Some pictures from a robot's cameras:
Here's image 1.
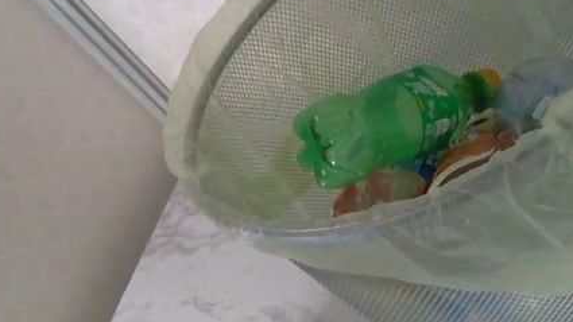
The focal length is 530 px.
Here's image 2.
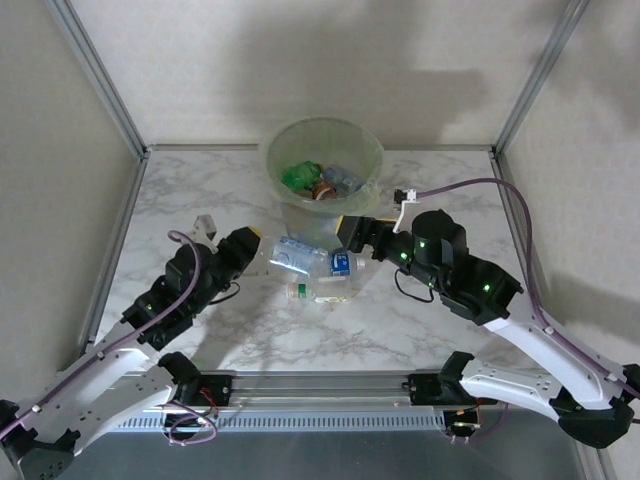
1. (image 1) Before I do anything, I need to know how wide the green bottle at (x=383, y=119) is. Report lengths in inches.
2.5
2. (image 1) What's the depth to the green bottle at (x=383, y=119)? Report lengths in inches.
13.6
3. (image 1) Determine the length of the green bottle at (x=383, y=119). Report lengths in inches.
6.1
